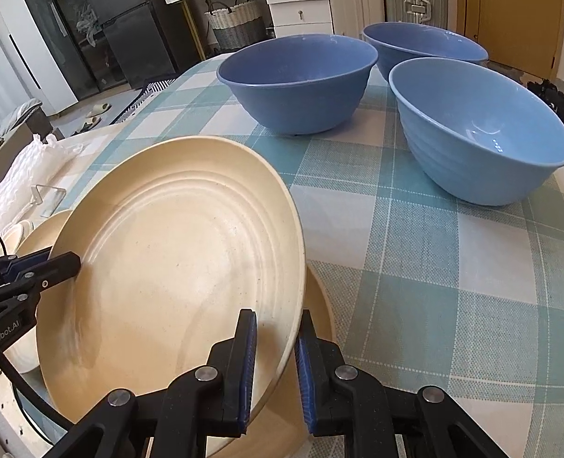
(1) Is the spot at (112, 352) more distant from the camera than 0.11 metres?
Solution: yes
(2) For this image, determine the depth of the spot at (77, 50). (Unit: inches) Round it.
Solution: 65
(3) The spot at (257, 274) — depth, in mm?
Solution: 148
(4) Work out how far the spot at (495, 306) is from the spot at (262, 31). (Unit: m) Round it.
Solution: 1.92
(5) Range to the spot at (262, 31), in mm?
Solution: 1519
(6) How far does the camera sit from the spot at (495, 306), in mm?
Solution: 153
